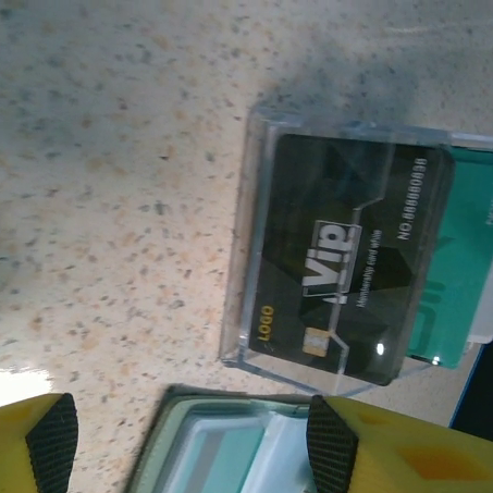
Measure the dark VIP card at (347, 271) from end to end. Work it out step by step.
True span ≈ 8.4 cm
Endpoints: (332, 372), (367, 141)
Span in pixels = √((367 − 332)² + (372 − 141)²) = 234 px
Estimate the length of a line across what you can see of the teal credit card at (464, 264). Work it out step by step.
True span ≈ 9.1 cm
Endpoints: (443, 364), (488, 153)
Span in pixels = √((488 − 443)² + (364 − 153)²) = 216 px
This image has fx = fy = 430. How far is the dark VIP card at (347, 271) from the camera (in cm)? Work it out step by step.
Distance from the camera = focal length × true span / span in pixels = 430 × 8.4 / 234 = 15.4 cm
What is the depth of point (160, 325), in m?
0.15
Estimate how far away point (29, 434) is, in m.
0.07
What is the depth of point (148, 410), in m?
0.16
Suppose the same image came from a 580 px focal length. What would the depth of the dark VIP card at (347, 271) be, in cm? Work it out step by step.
Distance from the camera = focal length × true span / span in pixels = 580 × 8.4 / 234 = 20.8 cm
